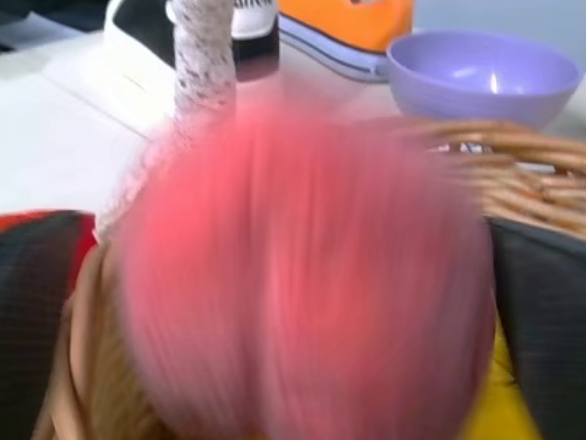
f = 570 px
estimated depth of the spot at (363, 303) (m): 0.077
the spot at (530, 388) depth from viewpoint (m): 0.086
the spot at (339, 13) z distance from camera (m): 0.510
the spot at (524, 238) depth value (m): 0.090
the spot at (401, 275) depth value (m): 0.079
